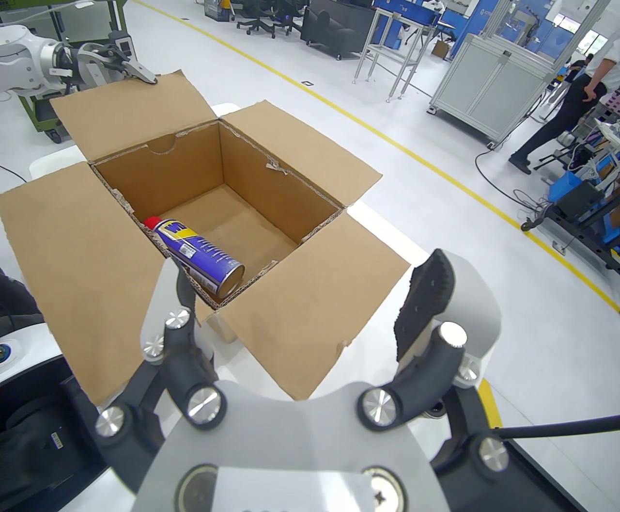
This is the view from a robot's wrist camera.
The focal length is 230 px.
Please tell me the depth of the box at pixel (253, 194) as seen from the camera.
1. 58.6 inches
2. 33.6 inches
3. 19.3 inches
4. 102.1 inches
3
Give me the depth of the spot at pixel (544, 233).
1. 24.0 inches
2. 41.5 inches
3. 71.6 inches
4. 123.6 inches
3
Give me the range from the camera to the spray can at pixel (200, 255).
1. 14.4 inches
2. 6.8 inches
1
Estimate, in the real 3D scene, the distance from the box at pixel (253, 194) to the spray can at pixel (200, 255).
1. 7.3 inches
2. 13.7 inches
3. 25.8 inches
1
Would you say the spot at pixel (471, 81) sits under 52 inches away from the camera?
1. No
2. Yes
1
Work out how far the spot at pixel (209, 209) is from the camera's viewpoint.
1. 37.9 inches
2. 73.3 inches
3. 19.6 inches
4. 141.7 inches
3
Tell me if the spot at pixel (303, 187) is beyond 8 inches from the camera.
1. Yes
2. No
1
